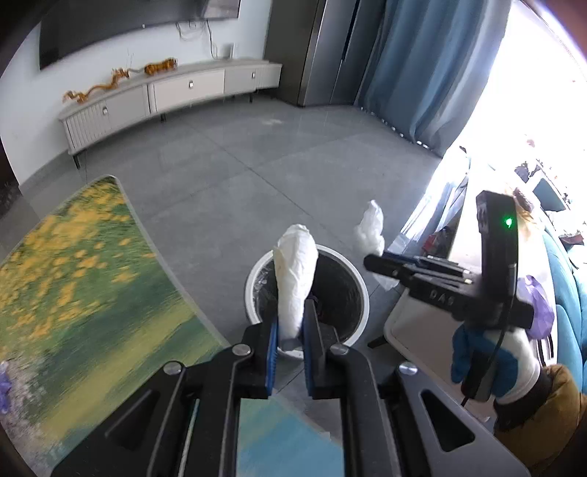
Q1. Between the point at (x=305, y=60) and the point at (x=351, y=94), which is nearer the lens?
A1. The point at (x=305, y=60).

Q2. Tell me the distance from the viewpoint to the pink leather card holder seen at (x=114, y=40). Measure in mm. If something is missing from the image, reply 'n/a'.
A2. n/a

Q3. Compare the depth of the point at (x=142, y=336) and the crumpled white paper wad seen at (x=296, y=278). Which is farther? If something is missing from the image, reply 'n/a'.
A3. The point at (x=142, y=336).

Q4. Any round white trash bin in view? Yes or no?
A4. Yes.

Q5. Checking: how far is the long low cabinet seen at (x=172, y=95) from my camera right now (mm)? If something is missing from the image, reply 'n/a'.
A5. 1145mm.

